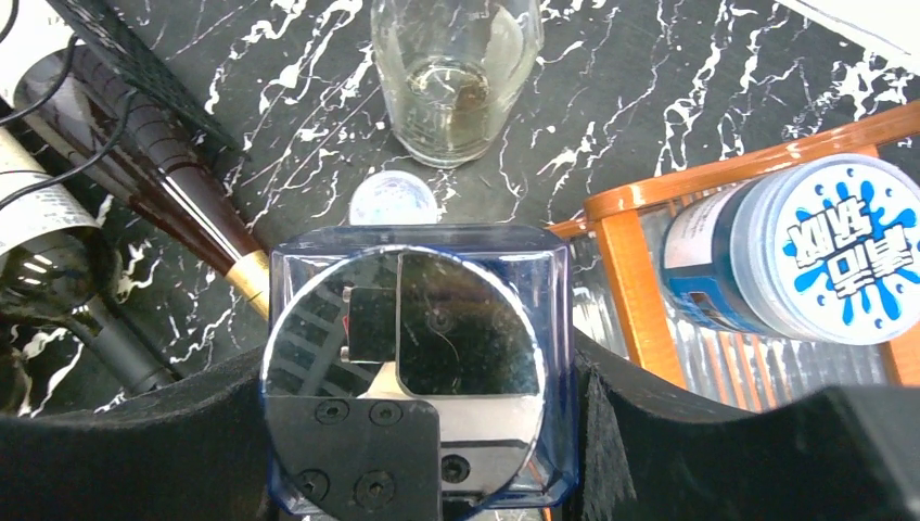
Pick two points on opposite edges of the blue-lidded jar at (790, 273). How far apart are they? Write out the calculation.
True span ≈ 5.7 cm
Endpoints: (790, 169), (790, 337)
Span in the image = 337 - 169 = 168 px
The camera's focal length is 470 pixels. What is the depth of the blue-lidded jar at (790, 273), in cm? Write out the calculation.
Distance = focal length · true span / span in the image = 470 · 5.7 / 168 = 15.9 cm
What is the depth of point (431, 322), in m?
0.086
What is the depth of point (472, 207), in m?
0.371
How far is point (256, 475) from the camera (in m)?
0.086
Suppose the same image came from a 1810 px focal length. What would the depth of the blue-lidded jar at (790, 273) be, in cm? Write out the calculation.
Distance = focal length · true span / span in the image = 1810 · 5.7 / 168 = 61.4 cm
